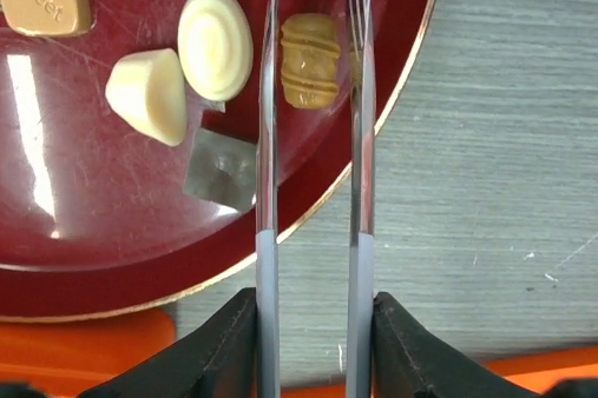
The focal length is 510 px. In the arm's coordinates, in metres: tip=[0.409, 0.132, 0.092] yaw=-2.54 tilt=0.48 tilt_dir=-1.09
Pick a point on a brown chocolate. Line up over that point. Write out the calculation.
Brown chocolate: at (309, 42)
Where the gripper would land: (303, 212)
Error right in the image ≈ 0.002 m
Error up in the image ≈ 0.070 m
Image right, in the arm's axes = (cos(yaw), sin(yaw)) = (cos(-2.54), sin(-2.54)) = (-0.824, -0.566)
Image up, in the arm's axes = (-sin(yaw), cos(yaw)) = (0.566, -0.824)
Move = error right · image right + error up · image up = 0.002 · (-0.824, -0.566) + 0.070 · (0.566, -0.824) = (0.038, -0.059) m
Target = tip + move = (0.409, 0.132) + (0.038, -0.059) = (0.447, 0.073) m
Distance to move = √(0.038² + (-0.059)²) = 0.070 m
Lined up already (within 0.02 m)? 0.070 ≥ 0.02, so no
